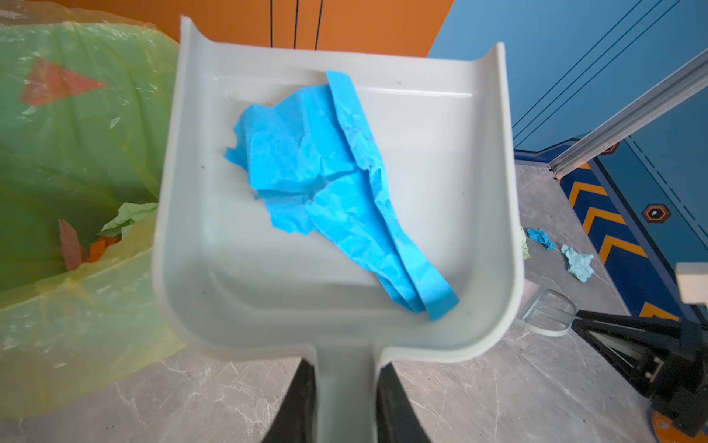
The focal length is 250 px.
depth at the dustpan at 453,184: 11.1 cm.
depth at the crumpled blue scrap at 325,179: 10.7 cm.
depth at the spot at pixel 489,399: 41.3 cm.
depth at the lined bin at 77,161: 27.5 cm.
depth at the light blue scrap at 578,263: 58.3 cm.
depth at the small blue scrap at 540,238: 59.4 cm.
